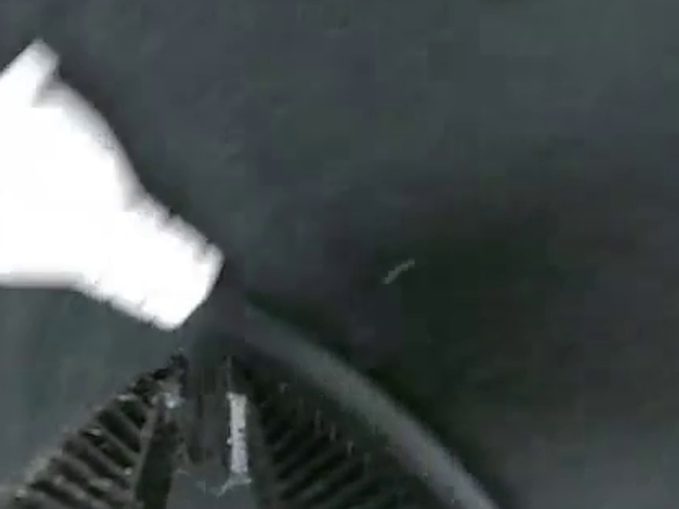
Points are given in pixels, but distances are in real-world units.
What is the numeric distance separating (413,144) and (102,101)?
44 mm

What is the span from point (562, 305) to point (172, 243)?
0.061m

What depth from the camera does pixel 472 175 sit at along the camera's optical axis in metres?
0.109

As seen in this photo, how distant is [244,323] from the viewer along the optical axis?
12.0 centimetres

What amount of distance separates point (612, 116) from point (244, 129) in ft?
0.163

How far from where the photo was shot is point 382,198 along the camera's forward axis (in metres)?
0.110

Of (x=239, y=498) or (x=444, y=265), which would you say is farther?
(x=239, y=498)

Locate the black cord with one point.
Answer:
(402,438)

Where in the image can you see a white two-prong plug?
(41, 224)

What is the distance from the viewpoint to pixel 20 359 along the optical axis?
0.413 ft

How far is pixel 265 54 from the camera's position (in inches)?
3.92

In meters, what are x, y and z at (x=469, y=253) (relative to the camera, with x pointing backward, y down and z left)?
(-0.115, 0.000, -0.019)

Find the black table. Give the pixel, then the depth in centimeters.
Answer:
[532,93], 10.3 centimeters

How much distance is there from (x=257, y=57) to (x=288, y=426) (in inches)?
2.09

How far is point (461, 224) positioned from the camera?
112 millimetres

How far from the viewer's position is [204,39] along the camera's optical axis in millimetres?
98

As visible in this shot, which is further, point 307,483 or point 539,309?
point 539,309

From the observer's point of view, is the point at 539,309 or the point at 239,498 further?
the point at 239,498

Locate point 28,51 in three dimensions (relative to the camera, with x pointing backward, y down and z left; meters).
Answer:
(-0.099, -0.028, 0.042)

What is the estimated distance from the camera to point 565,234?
0.113 meters
